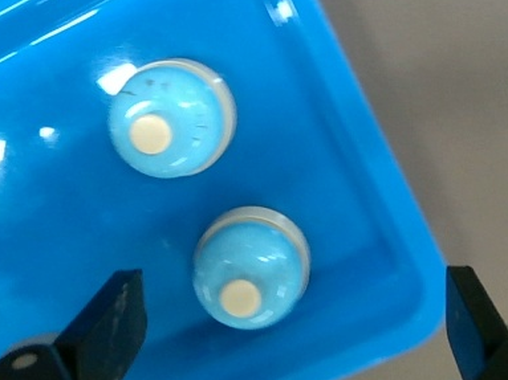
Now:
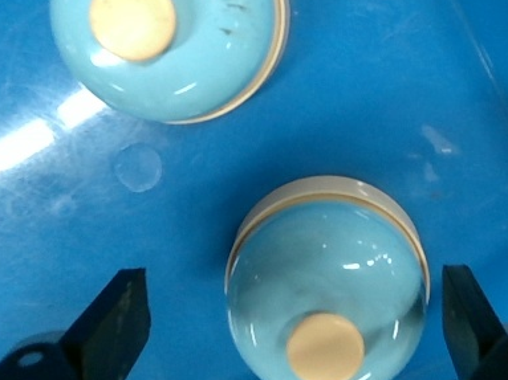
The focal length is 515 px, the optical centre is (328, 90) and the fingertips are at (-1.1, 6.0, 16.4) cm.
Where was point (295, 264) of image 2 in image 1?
[230, 254]
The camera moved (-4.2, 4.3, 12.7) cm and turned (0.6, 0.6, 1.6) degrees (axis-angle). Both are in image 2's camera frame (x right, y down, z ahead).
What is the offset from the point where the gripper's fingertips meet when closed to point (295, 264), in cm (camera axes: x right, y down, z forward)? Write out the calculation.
Match in image 1: (230, 254)
Lens distortion: small
Without the rotation = (230, 254) rotated by (-0.6, -0.6, -1.6) degrees = (229, 263)
Disparity in x = 229 - 295 = -66 px
Pixels from centre = 229 - 328 = -99 px
Depth = (focal length · move right - pixels from centre · move ahead) / disparity = (515 · (-4.2) - (-99) · 12.7) / (-66) = (-2163 - (-1257.3)) / (-66) = -905.7 / (-66) = 13.7 cm
Right of the camera = (x - centre x) · depth / focal length = (295 - 328) · 13.7 / 515 = -0.9 cm
Down from the camera = (y - centre y) · depth / focal length = (264 - 90) · 13.7 / 515 = 4.6 cm
Offset = (right, down, depth) - fingertips = (-0.9, 4.6, 13.7) - (-1.1, 6.0, 16.4) = (0.2, -1.4, -2.7) cm
Between the fingers? maybe
